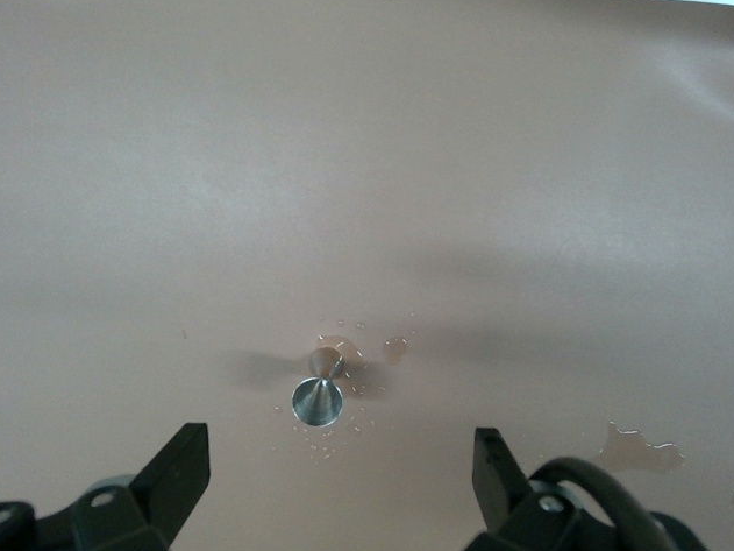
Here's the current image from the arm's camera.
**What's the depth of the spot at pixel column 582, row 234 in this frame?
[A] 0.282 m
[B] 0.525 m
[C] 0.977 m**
B

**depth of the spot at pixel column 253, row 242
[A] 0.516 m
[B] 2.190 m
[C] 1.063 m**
A

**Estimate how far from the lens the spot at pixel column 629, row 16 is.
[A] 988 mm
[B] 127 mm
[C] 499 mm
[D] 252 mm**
C

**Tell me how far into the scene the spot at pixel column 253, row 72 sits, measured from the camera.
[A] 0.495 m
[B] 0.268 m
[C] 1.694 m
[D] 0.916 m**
A

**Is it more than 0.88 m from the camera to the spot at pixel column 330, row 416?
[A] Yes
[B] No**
B

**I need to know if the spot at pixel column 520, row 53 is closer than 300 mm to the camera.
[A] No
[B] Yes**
A

